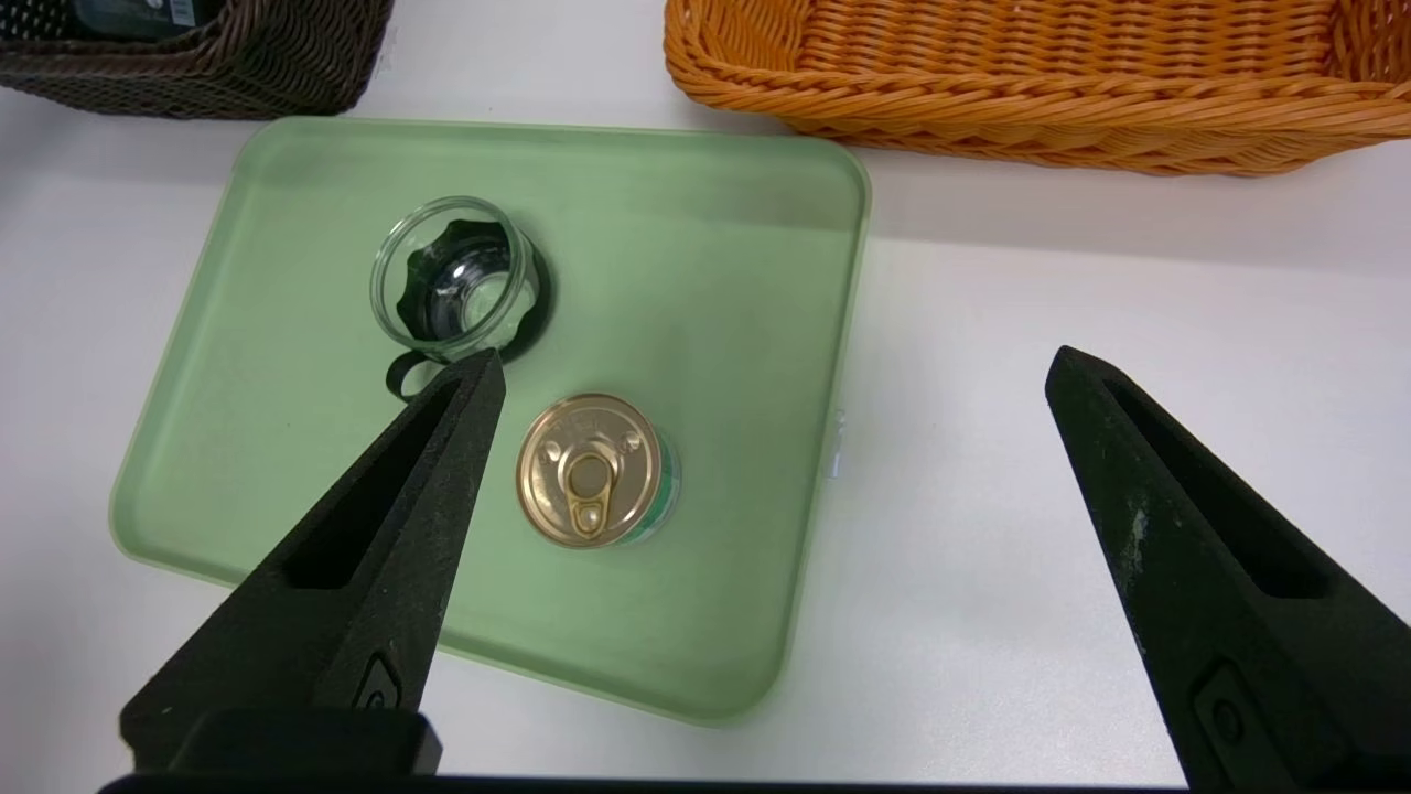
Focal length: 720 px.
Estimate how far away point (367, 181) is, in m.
0.415
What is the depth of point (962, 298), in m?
0.320
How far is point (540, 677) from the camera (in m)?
0.316
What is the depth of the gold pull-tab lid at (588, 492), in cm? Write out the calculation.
Physical span ≈ 3.6 cm
Edge pixels: (584, 537), (592, 451)
Span in pixels = √((592 − 584)² + (537 − 451)²) = 86 px
Distance = focal length × physical span / span in pixels = 720 × 3.6 / 86 = 30.1 cm
